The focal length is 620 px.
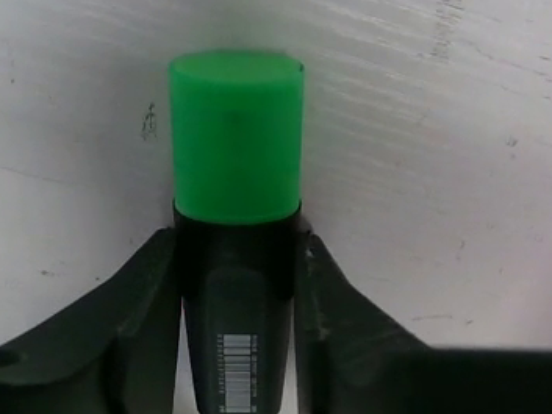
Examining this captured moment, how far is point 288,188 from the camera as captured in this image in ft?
0.422

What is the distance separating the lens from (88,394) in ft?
0.218

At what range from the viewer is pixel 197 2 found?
117 mm

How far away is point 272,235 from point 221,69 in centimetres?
3.7

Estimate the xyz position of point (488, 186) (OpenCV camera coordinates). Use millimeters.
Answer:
(49, -5, 141)

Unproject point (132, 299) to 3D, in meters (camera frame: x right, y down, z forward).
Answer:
(-0.023, 0.015, 0.099)

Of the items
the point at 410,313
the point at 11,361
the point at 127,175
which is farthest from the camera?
the point at 410,313

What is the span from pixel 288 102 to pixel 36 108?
0.056m

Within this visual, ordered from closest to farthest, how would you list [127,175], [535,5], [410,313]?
[535,5], [127,175], [410,313]

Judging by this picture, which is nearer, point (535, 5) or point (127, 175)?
point (535, 5)

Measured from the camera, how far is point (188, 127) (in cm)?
11.9

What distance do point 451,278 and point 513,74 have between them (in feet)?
0.182

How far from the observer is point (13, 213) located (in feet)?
0.478

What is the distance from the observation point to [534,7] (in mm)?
118

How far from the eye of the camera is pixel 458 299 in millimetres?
161

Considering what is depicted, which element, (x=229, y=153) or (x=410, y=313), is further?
(x=410, y=313)

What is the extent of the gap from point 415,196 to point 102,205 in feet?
0.240

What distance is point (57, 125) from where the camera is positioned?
0.435 ft

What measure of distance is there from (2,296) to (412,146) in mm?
111

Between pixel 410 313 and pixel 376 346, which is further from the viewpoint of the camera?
pixel 410 313

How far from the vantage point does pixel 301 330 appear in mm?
111

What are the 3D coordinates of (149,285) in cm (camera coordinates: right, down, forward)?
(-2.2, 1.3, 10.5)

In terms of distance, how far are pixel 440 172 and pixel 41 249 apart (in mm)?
98
